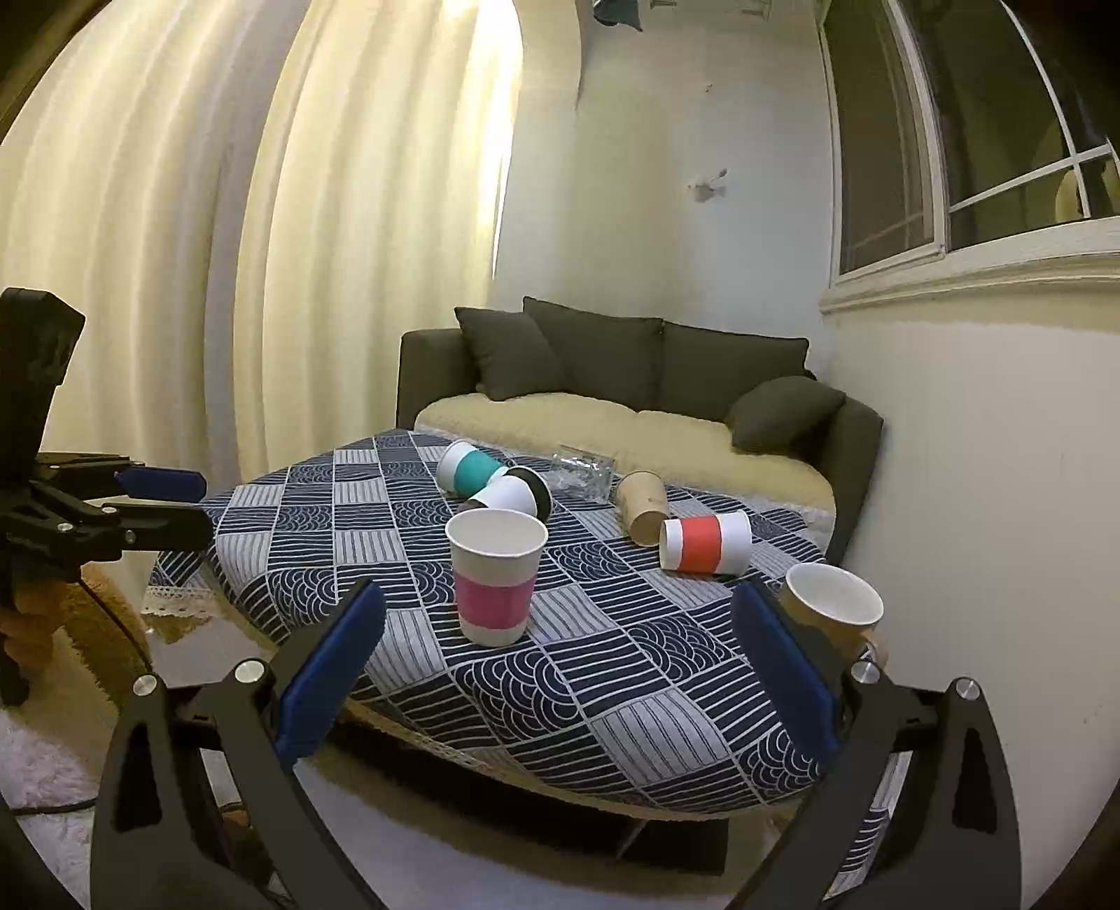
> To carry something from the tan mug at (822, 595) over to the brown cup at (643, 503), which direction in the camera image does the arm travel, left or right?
left
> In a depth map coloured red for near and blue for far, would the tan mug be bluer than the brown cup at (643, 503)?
no
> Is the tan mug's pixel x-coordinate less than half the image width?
no
